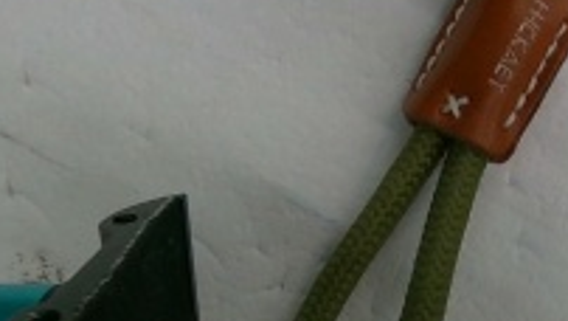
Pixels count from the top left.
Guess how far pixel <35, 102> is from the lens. 12.3 centimeters
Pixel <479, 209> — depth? 11.8 centimeters
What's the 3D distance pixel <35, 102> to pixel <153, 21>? 2.7 centimeters
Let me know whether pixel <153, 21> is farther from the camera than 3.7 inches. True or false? true
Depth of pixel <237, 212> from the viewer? 12.0 centimeters
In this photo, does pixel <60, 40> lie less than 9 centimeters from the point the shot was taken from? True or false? false
